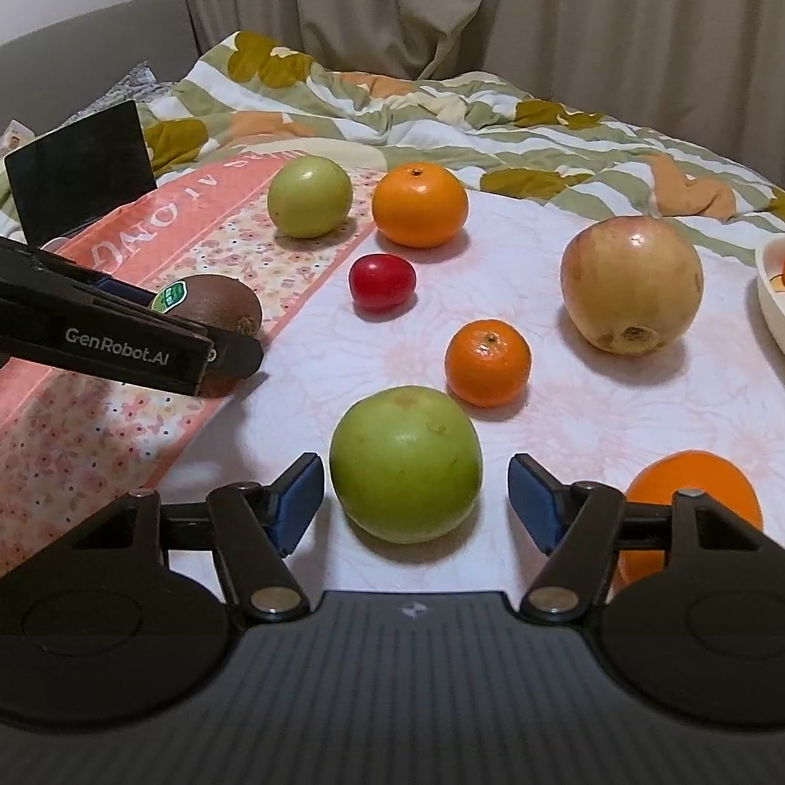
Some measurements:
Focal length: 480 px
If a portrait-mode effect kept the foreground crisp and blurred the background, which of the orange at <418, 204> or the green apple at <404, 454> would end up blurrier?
the orange
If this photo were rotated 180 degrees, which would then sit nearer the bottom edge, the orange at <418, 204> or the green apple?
the orange
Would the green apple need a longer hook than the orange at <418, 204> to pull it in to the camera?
no
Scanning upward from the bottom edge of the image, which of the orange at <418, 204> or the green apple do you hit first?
the green apple
